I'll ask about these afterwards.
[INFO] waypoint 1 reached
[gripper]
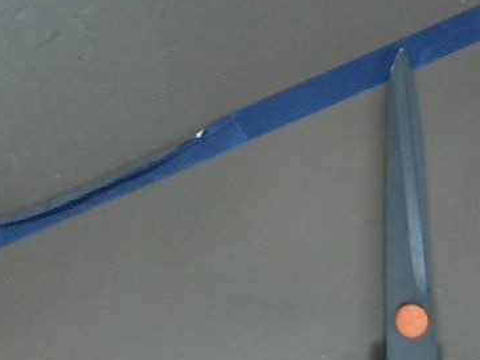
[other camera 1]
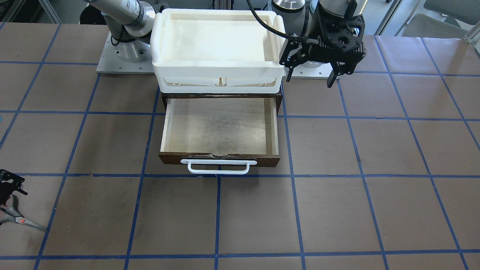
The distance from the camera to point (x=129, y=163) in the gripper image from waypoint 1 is 7.6 in.
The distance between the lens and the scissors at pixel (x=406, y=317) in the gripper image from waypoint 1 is 7.1 in.
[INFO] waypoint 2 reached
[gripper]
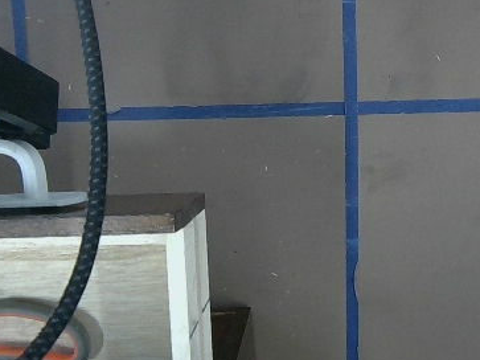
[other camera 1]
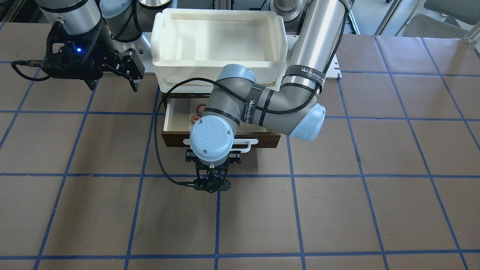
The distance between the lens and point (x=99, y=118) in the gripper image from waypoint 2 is 12.2 in.
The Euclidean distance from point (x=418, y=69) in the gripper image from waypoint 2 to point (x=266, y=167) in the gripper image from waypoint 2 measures 5.4 in.
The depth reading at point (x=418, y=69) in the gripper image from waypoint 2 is 17.7 in.
